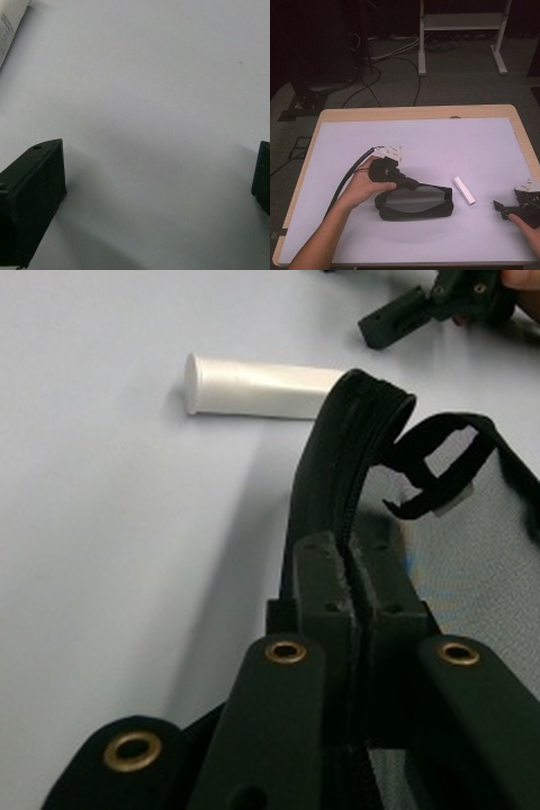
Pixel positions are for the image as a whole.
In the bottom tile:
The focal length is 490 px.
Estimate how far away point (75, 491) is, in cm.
19.2
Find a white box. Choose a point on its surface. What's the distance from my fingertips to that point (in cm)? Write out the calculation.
Where the fingertips would meet: pixel (338, 572), depth ≈ 11.4 cm
White box: pixel (264, 385), depth ≈ 22.5 cm
Ahead = object depth - fingertip depth = 22.5 - 11.4 = 11.1 cm
Right of the fingertips ≈ -2.5 cm
Down from the fingertips ≈ -7.9 cm
Straight-line distance = sqrt(ahead^2 + right^2 + down^2) = sqrt(11.1^2 + (-2.5)^2 + (-7.9)^2) = 13.9 cm
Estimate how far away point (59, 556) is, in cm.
17.6
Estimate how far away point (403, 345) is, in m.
0.316
